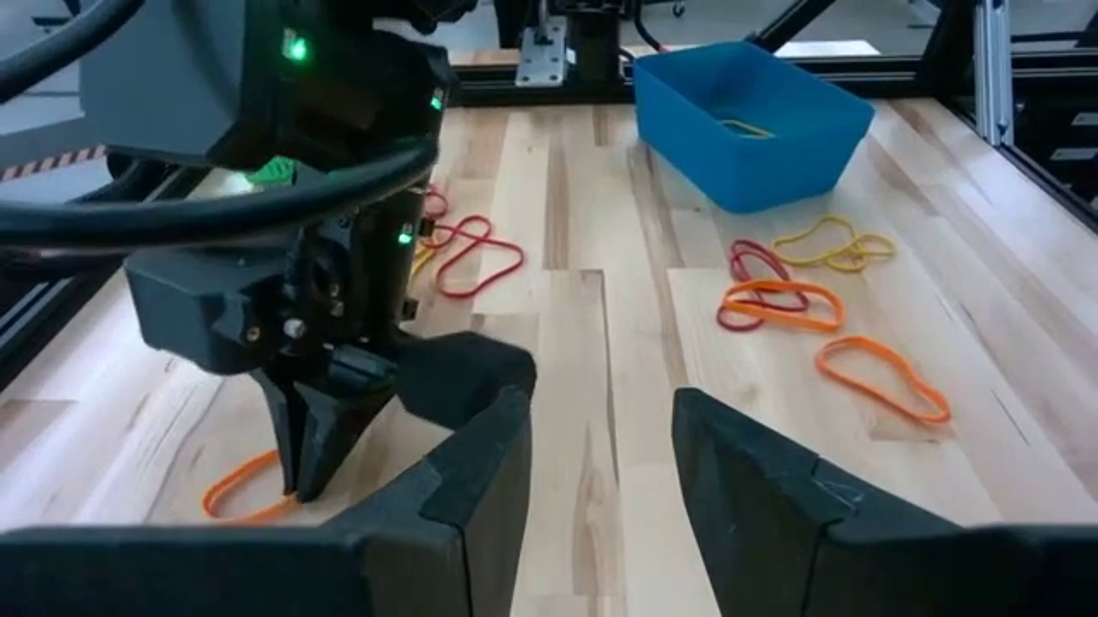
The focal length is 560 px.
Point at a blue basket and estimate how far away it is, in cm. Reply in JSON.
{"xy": [723, 96], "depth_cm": 55.3}
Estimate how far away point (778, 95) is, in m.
0.50
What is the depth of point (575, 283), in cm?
38.1
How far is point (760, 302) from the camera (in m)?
0.35
